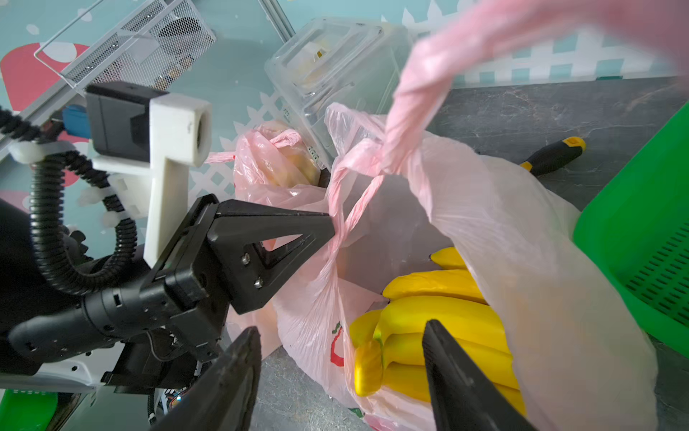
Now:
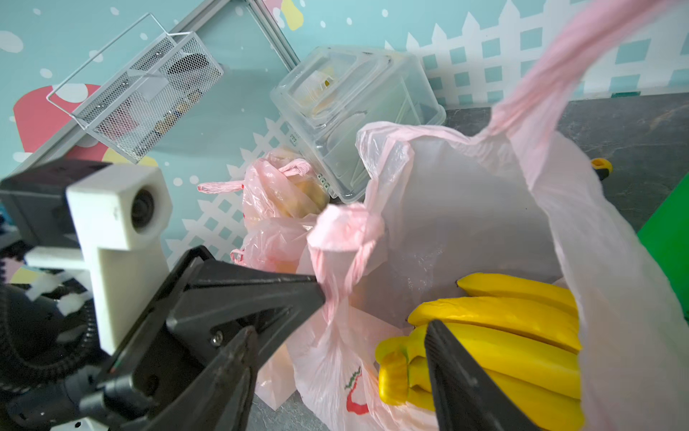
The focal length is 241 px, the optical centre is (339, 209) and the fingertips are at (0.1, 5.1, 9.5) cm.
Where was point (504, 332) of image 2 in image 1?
[470, 301]
